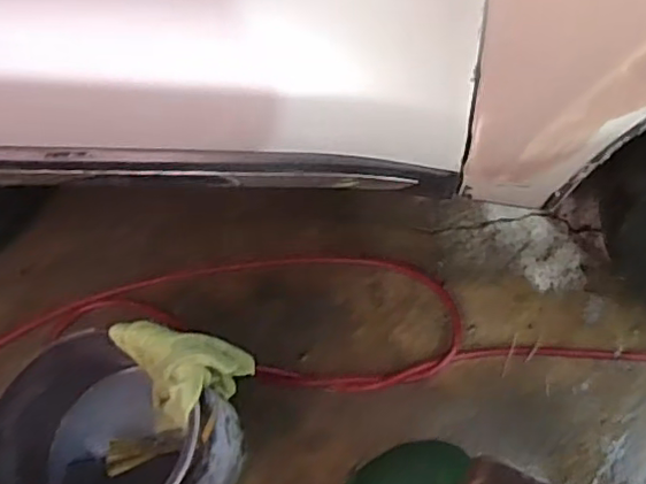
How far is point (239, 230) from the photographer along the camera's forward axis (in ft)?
3.960

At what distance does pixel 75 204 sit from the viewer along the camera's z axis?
3.942 ft

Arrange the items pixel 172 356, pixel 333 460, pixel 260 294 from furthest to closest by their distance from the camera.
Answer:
pixel 260 294, pixel 333 460, pixel 172 356

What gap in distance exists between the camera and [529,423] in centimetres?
94.6

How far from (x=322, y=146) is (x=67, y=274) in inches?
31.45

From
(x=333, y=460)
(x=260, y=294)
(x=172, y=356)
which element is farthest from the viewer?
(x=260, y=294)

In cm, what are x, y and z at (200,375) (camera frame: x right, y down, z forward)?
(-12.5, 14.6, 81.2)

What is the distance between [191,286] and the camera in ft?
3.676

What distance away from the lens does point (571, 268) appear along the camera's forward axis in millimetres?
1019

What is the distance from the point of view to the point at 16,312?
124.7 centimetres

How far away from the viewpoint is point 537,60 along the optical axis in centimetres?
40.9

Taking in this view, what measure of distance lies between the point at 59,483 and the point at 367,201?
1.890 ft

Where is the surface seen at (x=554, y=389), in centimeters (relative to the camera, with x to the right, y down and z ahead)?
(33.6, 21.4, 95.2)

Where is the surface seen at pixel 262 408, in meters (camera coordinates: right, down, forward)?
(-0.078, 0.243, 1.058)

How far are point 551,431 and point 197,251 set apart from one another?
2.111ft

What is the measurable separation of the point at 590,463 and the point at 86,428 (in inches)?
25.96

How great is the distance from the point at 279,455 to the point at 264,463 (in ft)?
0.078

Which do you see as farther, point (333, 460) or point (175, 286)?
point (175, 286)

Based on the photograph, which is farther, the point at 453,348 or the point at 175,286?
the point at 175,286

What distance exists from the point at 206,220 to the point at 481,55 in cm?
83.8

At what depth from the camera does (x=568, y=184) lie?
0.550 metres

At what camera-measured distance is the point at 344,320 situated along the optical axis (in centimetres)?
107.4
